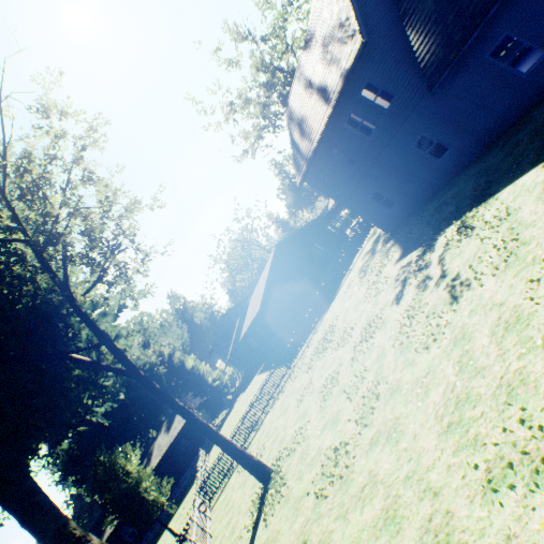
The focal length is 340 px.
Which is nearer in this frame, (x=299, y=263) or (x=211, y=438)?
(x=211, y=438)

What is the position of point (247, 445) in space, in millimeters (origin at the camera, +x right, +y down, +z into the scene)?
(-1742, 11465, 23702)

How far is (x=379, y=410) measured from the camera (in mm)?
9886

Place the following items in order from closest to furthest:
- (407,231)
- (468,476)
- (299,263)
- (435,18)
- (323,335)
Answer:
(468,476)
(435,18)
(407,231)
(323,335)
(299,263)

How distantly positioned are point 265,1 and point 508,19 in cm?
2422

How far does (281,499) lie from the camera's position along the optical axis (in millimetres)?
12450

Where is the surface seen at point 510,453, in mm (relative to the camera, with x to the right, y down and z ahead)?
(3437, 2607, 5461)

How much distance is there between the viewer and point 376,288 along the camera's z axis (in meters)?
17.8

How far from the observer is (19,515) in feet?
72.2

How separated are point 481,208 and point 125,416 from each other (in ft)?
181

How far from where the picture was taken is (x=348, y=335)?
56.3 ft

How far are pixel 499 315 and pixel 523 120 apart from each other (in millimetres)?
9898

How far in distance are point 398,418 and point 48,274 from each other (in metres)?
13.6

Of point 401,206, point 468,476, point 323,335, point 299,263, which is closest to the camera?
point 468,476

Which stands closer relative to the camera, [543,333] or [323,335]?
[543,333]

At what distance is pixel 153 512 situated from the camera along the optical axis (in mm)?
23173

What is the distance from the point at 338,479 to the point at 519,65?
2211 centimetres

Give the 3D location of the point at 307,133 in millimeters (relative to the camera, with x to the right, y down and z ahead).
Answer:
(2214, -8922, 21595)

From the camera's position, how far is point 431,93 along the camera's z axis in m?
14.3

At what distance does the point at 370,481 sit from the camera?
27.1 feet

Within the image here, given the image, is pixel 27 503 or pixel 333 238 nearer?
pixel 27 503

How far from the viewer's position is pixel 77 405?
15.8 metres

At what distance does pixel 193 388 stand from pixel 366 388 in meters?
47.6
